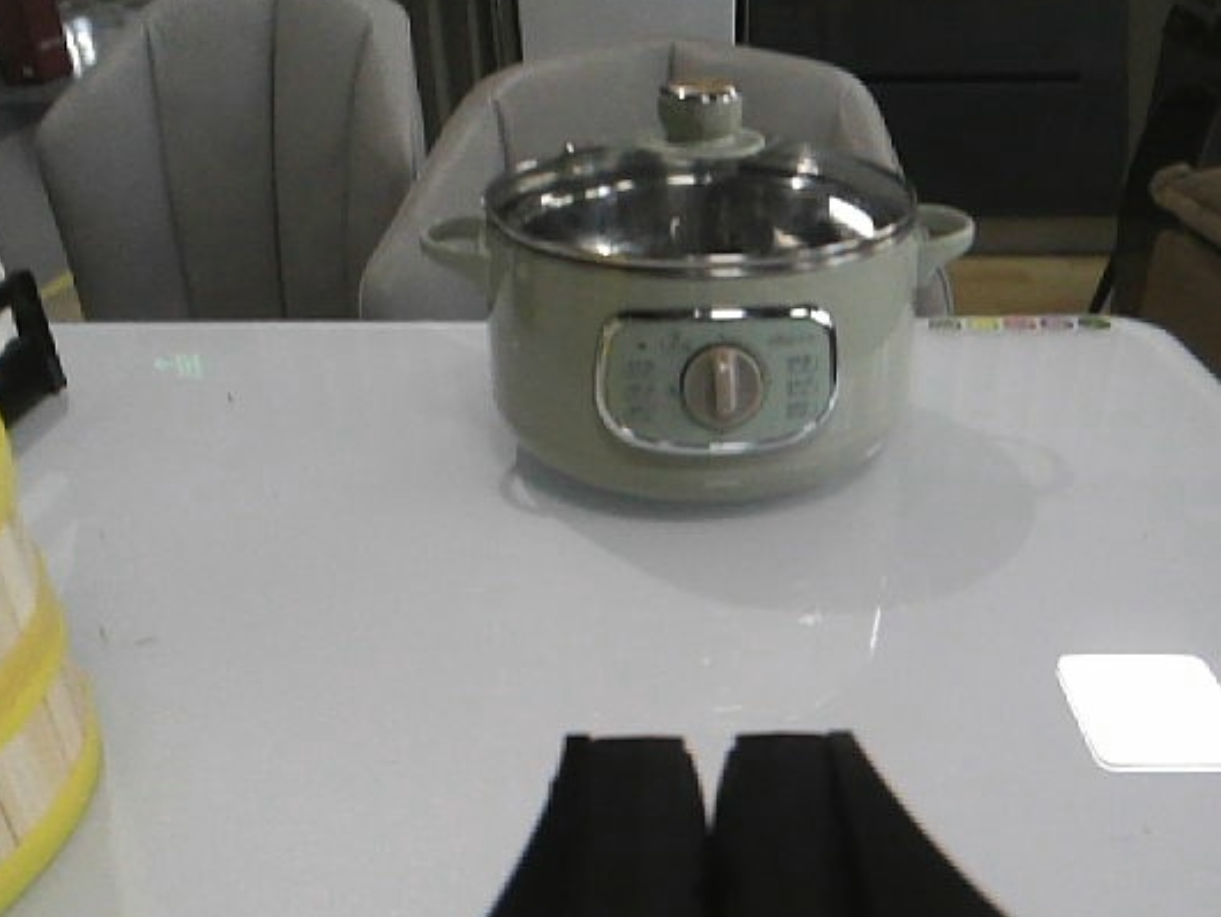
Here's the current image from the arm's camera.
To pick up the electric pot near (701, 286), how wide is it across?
It measures about 10.1 inches.

